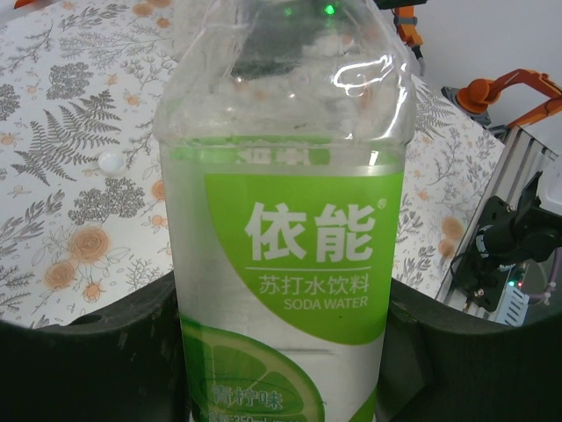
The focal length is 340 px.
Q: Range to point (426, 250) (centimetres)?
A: 51 centimetres or so.
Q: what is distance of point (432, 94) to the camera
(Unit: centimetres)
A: It's about 66 centimetres away.
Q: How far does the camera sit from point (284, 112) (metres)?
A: 0.07 metres from the camera.
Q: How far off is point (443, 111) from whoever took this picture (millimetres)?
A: Roughly 649 millimetres from the viewpoint.
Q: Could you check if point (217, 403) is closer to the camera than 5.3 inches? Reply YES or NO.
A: YES
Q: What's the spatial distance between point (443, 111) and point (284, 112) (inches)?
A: Straight line: 27 inches.
